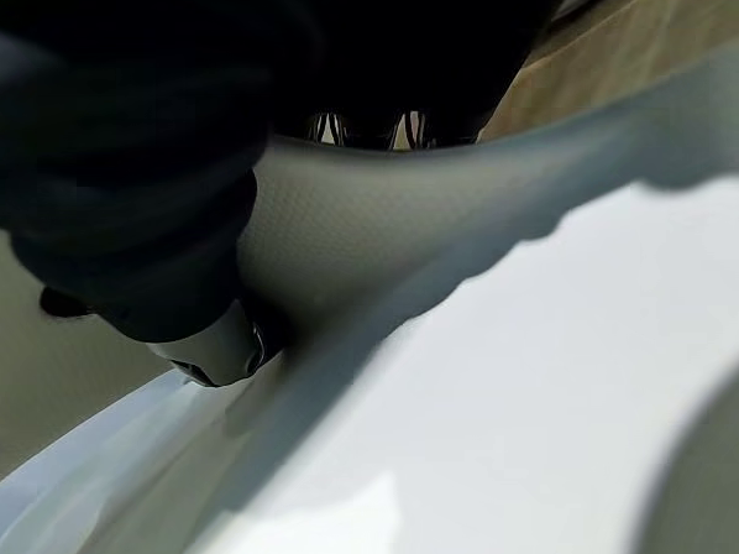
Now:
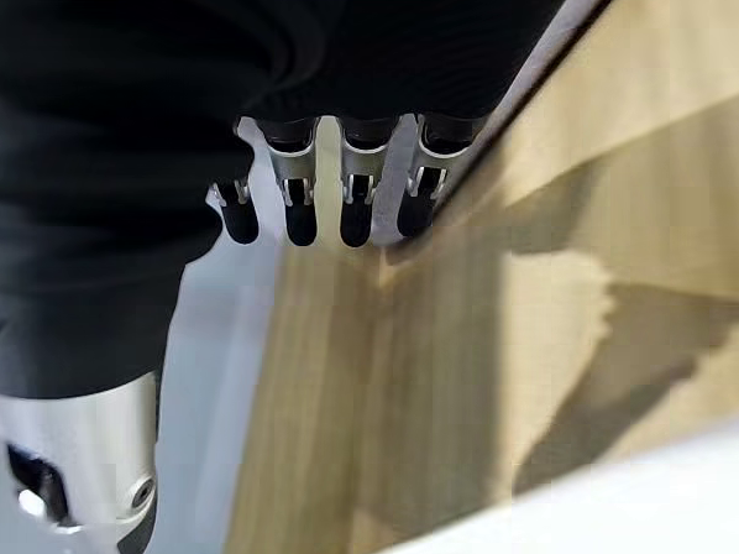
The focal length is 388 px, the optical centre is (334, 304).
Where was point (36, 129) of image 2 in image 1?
on the gripper
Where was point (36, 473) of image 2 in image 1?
on the gripper
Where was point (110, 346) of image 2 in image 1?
on the gripper
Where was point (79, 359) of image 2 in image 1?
on the gripper
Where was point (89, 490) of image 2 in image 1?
moved
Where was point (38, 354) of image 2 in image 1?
on the gripper
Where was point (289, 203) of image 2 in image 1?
moved
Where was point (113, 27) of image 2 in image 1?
on the gripper
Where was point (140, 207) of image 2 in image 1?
on the gripper
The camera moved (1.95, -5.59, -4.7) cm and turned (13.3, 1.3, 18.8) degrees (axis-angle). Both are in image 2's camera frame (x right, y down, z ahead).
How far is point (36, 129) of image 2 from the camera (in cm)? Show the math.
In image 1: it moves with the camera, so can't triangulate
Estimated depth ≈ 4.4 cm
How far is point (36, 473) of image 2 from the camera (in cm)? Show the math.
In image 1: it moves with the camera, so can't triangulate
Estimated depth ≈ 6.6 cm
